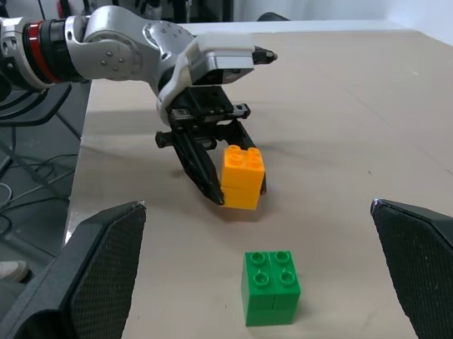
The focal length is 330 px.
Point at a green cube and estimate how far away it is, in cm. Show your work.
Pixel: (269, 280)
Edge pixels: (268, 252), (272, 324)
Size in the image = √((272 - 268)² + (324 - 252)²) = 72 px
Physical size ≈ 4.4 cm
Depth = focal length · physical size / size in the image = 330 · 4.4 / 72 = 20.2 cm
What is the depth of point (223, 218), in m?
0.280
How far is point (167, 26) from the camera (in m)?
0.313
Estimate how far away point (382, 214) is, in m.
0.095
